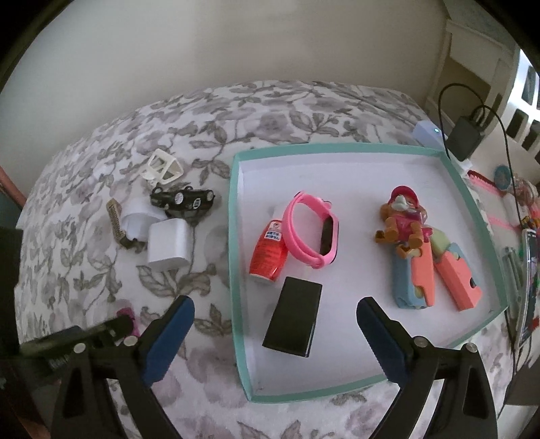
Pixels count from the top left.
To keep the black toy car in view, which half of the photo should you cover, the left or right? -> Right
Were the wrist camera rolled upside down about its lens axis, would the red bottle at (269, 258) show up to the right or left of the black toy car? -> Left
